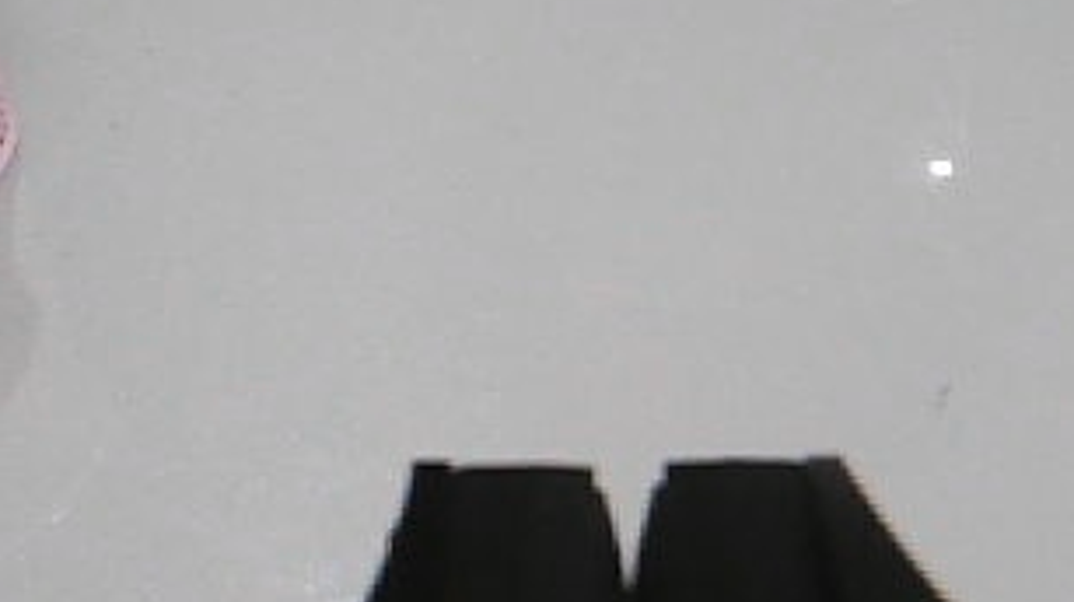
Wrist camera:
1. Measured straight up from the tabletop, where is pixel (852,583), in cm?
It's 16.6 cm up.
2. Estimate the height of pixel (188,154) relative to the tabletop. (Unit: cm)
Its height is 0.0 cm.
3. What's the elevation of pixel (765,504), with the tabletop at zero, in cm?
Its height is 16.1 cm.
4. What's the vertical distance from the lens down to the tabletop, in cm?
The camera is at 24.2 cm.
